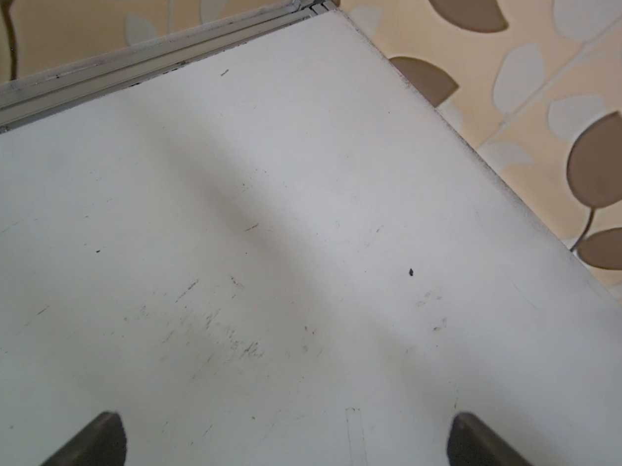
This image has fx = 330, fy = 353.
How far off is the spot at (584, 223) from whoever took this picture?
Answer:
Its depth is about 0.482 m.
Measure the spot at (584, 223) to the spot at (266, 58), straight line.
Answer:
~0.468 m
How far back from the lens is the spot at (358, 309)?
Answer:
That's 0.269 m.
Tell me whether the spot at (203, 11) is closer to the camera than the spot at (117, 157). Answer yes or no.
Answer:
no
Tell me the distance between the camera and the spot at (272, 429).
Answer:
It's roughly 0.200 m from the lens.
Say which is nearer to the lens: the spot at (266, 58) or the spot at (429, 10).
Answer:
Looks like the spot at (266, 58).
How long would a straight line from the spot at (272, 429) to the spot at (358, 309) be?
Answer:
Best guess: 0.108 m.
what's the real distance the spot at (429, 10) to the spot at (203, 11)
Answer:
roughly 0.289 m
